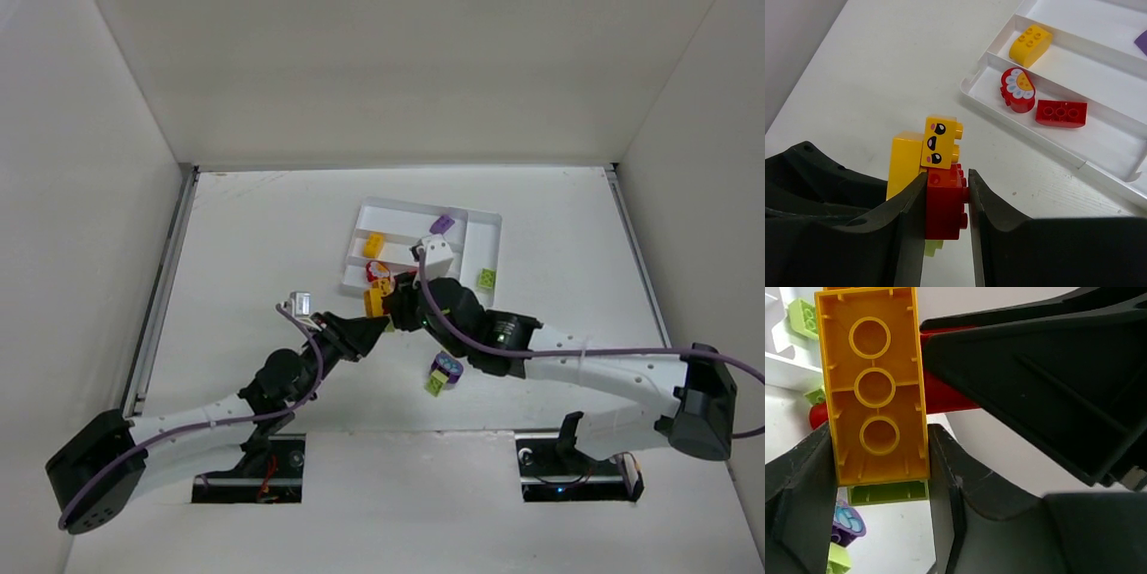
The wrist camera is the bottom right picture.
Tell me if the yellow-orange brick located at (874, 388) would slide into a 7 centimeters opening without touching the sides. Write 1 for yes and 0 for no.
1
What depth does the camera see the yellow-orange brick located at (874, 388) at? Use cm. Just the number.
12.7
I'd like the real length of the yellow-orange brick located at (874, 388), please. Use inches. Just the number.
2.5
